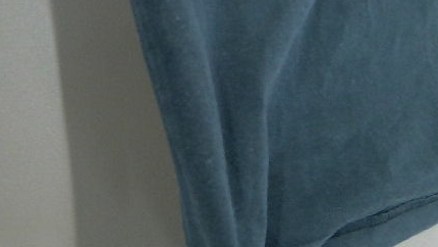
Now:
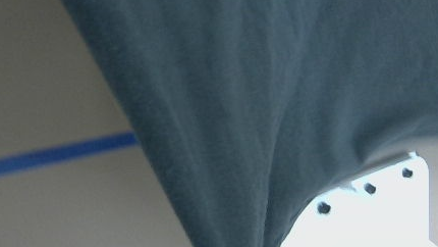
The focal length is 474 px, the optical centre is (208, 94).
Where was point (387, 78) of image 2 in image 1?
out of view
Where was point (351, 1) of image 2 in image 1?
out of view
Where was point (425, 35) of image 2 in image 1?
out of view
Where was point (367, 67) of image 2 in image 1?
out of view
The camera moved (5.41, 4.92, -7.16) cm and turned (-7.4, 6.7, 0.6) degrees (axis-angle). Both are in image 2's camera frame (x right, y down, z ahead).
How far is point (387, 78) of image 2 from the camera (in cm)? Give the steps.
In image 1: out of view, so can't triangulate
Depth ≈ 39.1 cm
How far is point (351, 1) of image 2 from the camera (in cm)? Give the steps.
In image 1: out of view, so can't triangulate
Depth ≈ 37.7 cm
